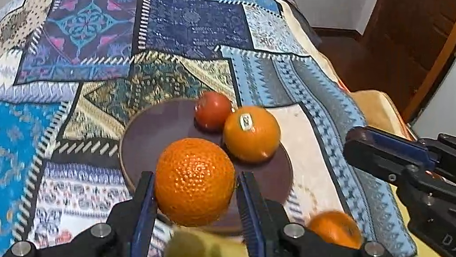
The red tomato at (x=214, y=108) sits 0.326m from the camera.
Edge to edge, the tangerine at (x=194, y=182) spans 0.031m.
Given the dark brown plate at (x=167, y=122) and the tangerine at (x=194, y=182), the farther one from the lens is the dark brown plate.
